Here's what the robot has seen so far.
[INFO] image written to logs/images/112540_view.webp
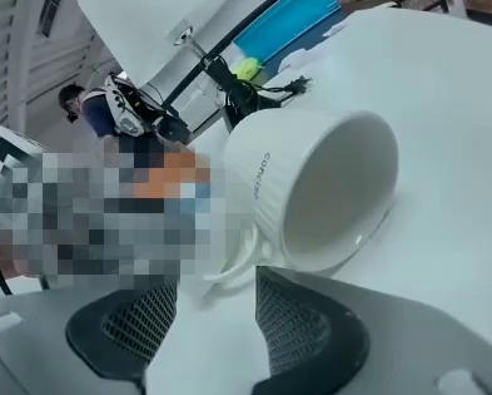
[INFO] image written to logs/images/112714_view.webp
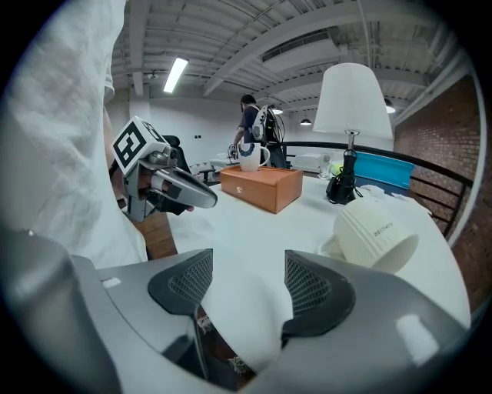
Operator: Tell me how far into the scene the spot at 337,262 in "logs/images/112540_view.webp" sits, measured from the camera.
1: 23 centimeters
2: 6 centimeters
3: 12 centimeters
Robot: 3
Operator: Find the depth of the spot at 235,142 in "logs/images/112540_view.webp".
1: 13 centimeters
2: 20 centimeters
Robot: 1
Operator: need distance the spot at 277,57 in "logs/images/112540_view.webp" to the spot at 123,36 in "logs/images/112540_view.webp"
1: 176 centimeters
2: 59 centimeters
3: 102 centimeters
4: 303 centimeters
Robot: 2
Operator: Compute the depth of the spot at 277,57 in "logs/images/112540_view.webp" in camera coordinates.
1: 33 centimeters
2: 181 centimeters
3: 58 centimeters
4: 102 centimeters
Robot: 3
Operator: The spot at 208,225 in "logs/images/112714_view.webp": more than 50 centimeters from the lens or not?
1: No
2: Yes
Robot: 1
